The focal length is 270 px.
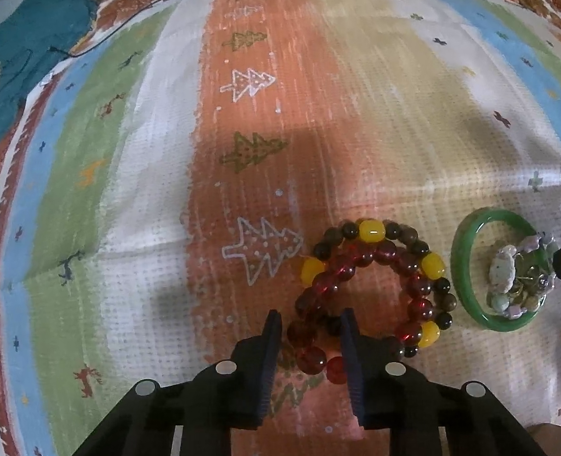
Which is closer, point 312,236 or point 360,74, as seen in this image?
point 312,236

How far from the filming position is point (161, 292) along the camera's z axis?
13.5 centimetres

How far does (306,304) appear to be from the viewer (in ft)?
0.390

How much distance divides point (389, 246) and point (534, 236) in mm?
98

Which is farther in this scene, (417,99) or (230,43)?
(230,43)

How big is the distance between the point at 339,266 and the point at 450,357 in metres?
0.078

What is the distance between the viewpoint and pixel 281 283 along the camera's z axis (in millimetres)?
132

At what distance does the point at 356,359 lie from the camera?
7.9cm

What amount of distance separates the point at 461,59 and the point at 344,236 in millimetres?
216

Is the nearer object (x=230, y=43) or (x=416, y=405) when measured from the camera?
(x=416, y=405)

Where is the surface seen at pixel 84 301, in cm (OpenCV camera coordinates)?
(-13.3, 4.4, 14.0)

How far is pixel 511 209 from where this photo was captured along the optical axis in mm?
124

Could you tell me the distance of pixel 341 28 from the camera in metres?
0.201

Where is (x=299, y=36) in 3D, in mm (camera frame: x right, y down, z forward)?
(12, -175, 200)

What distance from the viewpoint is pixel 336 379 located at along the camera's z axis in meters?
0.104

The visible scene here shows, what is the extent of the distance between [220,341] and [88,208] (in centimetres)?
14.3

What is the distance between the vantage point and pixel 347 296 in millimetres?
127
